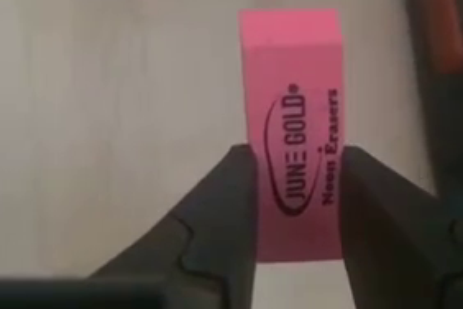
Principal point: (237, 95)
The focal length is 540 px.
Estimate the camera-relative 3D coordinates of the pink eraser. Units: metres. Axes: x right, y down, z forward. (0.011, 0.007, 0.102)
